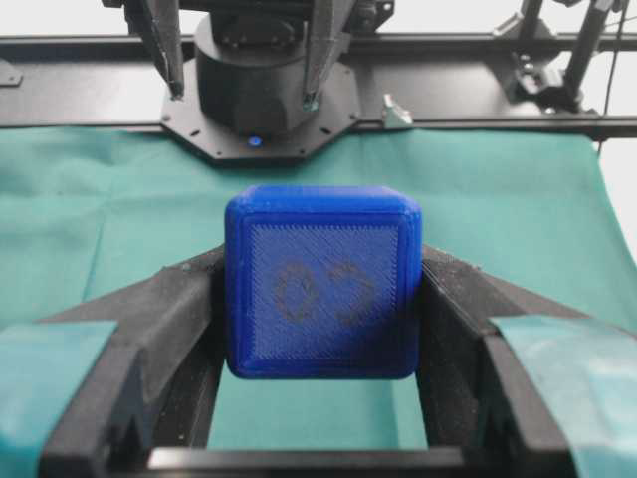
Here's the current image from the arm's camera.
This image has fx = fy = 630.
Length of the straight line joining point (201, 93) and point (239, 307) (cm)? about 50.0 cm
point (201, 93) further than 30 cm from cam yes
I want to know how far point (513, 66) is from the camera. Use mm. about 725 mm
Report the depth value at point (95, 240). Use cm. about 53.5 cm
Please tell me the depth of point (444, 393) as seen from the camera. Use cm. about 13.2 cm
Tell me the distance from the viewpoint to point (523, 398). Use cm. about 8.9 cm
